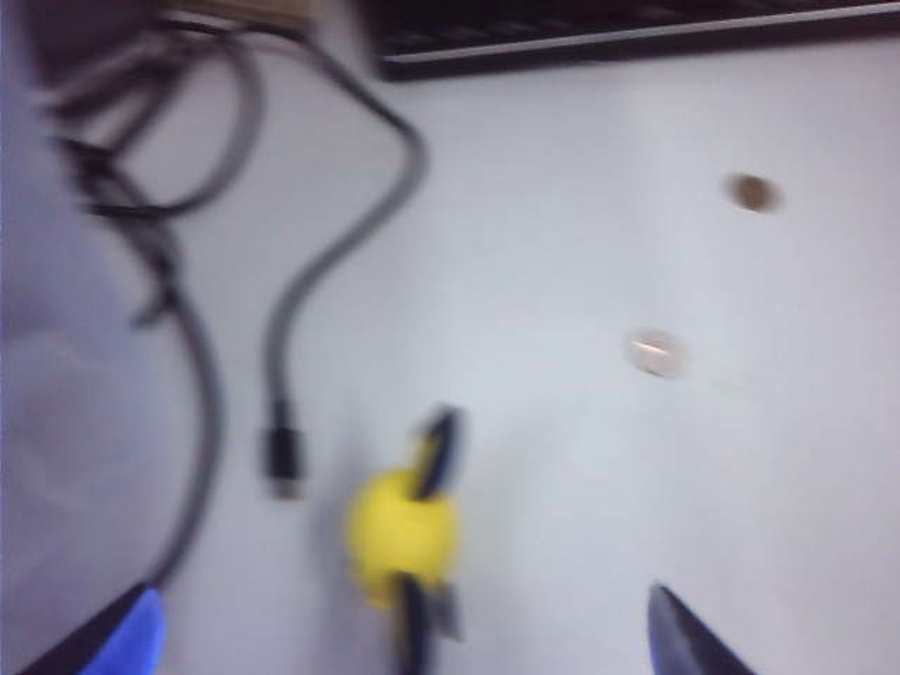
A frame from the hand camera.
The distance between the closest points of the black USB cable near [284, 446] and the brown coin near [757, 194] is 5in.
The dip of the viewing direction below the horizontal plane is 61 degrees.
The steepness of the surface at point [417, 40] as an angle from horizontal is 39 degrees.
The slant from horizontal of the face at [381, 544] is 39 degrees.
